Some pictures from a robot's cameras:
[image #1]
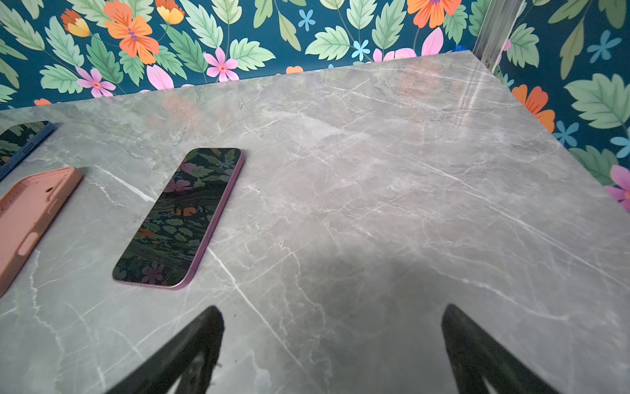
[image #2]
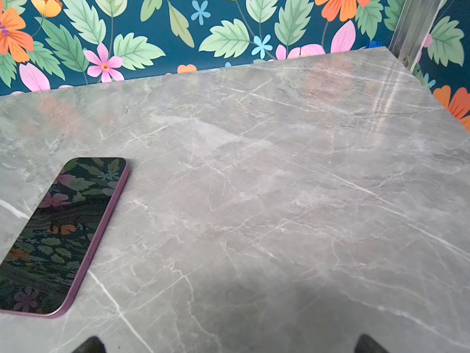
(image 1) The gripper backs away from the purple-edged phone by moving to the right.
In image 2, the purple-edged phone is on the left.
